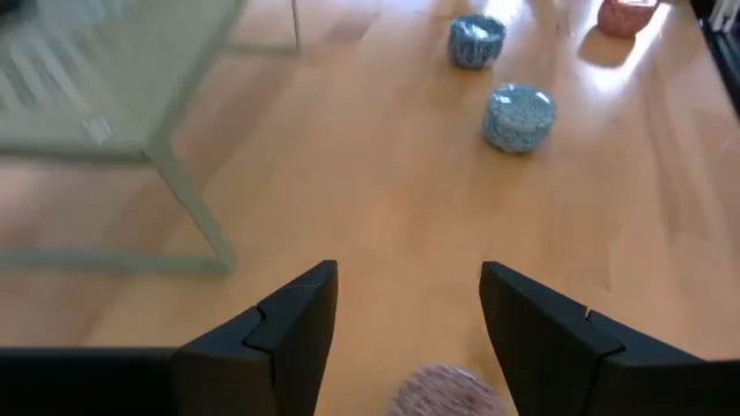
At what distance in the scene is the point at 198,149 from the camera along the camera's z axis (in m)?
0.357

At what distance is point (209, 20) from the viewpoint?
0.230 m

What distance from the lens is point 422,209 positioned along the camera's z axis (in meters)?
0.317

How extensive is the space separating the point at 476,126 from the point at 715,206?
0.717 ft

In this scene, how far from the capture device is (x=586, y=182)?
13.34 inches

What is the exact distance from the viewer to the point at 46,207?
0.313 metres

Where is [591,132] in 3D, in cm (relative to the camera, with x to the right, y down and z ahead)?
(22.3, -8.1, 38.0)

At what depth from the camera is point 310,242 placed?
11.67 inches

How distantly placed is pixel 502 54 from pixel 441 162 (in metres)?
0.212

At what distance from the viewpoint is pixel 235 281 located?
0.902 feet

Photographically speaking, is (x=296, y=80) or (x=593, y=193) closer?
(x=593, y=193)

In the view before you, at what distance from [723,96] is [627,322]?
0.341 metres

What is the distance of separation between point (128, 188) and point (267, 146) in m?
0.126

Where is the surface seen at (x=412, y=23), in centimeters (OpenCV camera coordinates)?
(5.3, -25.6, 50.8)

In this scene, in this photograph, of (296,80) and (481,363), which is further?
(296,80)

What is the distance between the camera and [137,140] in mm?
164

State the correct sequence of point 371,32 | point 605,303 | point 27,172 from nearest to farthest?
point 605,303 → point 27,172 → point 371,32
